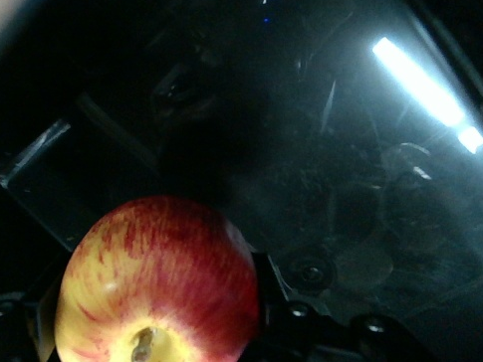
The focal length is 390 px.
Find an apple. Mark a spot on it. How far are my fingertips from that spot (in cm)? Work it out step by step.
Where the fingertips would meet: pixel (163, 286), depth ≈ 16.4 cm
Apple: pixel (160, 290), depth ≈ 11.2 cm
Forward = object depth - fingertip depth = 11.2 - 16.4 = -5.2 cm
Right of the fingertips ≈ 0.3 cm
Down from the fingertips ≈ -1.8 cm
Straight-line distance = √(forward² + right² + down²) = √((-5.2)² + 0.3² + (-1.8)²) = 5.5 cm
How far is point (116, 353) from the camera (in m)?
0.12
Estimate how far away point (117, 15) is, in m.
0.17
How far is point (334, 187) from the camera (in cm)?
18.1
